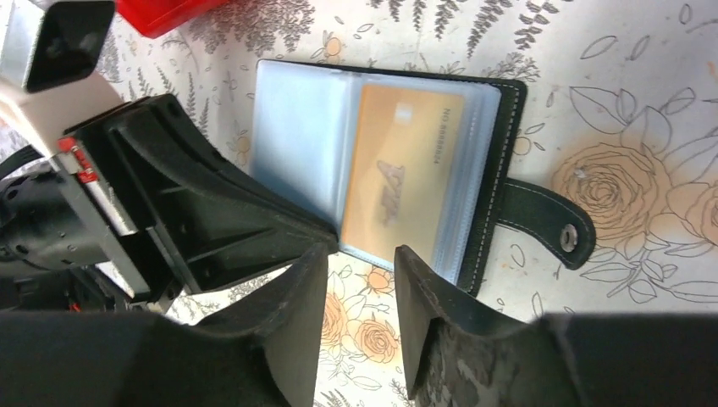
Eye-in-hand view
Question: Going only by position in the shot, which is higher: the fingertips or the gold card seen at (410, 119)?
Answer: The gold card seen at (410, 119) is higher in the shot.

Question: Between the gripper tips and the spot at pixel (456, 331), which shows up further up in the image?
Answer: The gripper tips are further up in the image.

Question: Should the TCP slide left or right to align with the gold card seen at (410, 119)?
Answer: With respect to the fingers, the gold card is located on the right.

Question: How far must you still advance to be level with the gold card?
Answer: The gold card lies ahead of the gripper tips, along the gripper axis, by 6.1 cm.

